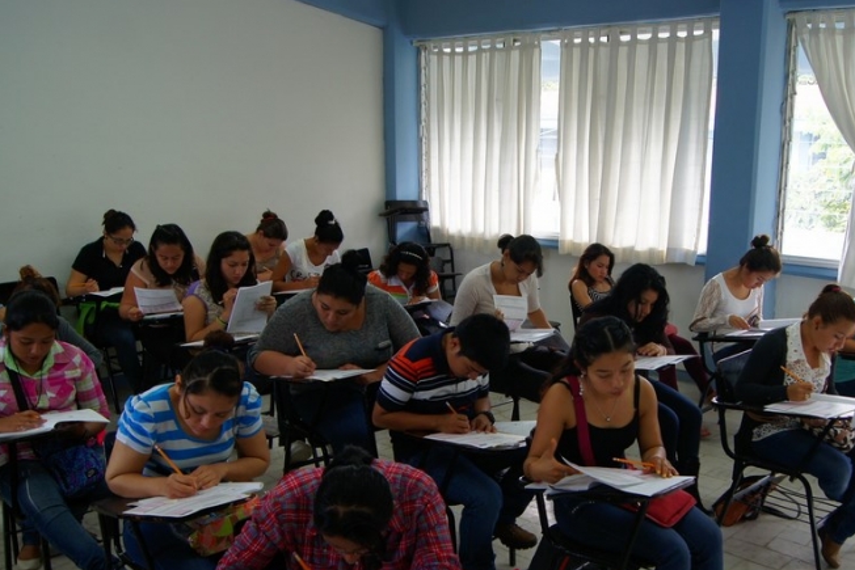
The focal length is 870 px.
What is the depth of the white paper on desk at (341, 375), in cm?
373.2
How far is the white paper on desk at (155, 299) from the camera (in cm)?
509.2
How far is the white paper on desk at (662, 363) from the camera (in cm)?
436.3
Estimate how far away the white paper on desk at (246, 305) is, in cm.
458.2
